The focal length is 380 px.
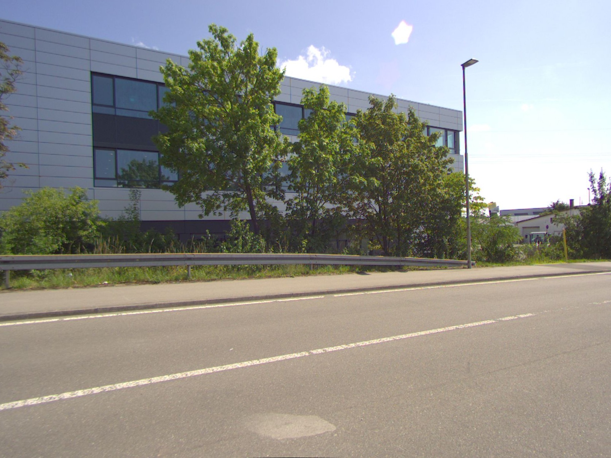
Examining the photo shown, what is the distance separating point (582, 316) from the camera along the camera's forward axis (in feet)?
23.0

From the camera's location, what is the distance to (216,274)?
10.9 m

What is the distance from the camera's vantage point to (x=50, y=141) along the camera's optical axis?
21.1 meters

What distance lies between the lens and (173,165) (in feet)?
42.4

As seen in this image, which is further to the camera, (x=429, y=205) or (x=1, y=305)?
(x=429, y=205)

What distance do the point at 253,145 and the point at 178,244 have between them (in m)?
4.31

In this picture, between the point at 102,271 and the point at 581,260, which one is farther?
the point at 581,260

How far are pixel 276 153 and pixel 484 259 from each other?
10.6 m

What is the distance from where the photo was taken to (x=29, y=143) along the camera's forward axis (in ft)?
67.5

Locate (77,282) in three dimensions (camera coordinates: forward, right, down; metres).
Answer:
(8.68, -5.36, 1.21)

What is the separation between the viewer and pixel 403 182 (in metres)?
18.6

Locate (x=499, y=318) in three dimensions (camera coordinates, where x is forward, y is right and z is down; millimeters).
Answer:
(6721, 3421, 1523)

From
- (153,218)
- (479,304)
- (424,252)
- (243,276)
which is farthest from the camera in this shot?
(153,218)

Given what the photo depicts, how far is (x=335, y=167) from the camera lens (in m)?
15.0

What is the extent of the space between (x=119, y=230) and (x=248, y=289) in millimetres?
6267

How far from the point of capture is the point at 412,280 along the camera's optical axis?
11.0 metres

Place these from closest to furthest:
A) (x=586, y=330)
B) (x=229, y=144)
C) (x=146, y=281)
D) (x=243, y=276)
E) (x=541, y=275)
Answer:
(x=586, y=330) → (x=146, y=281) → (x=243, y=276) → (x=229, y=144) → (x=541, y=275)

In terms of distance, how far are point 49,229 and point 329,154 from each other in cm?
952

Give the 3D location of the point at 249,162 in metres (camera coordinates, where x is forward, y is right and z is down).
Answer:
(14.10, -2.13, -2.43)

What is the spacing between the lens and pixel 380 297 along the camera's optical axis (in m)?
8.70

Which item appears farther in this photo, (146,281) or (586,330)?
(146,281)

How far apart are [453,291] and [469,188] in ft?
31.8

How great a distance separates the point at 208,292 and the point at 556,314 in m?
6.89
